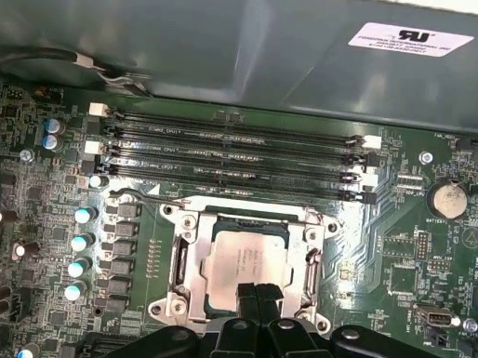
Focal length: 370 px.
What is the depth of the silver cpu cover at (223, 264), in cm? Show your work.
Physical size ~ 8.3 cm
Edge pixels: (171, 262), (320, 270)
Size in pixels = sqrt((320 - 171)**2 + (270 - 262)**2) = 149 px
Distance from the camera = focal length * physical size / size in pixels = 370 * 8.3 / 149 = 20.6 cm
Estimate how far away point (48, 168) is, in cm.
20.6
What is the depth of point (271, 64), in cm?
14.2
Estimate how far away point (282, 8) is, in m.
0.10
